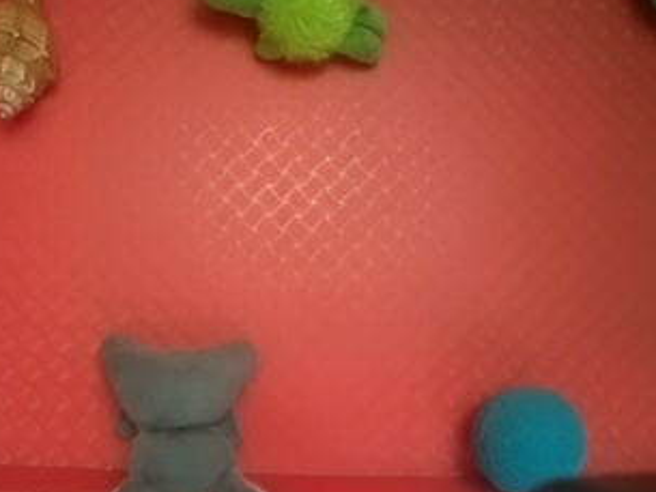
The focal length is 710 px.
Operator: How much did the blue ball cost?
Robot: Can't tell from the photo
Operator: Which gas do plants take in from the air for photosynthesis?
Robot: Carbon dioxide
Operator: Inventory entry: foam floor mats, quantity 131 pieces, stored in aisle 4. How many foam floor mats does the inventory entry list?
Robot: The entry lists 131 pieces.
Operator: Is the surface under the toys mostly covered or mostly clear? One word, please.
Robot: Clear
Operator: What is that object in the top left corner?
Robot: A spiral seashell
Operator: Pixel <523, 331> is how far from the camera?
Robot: 0.296 metres from the camera.
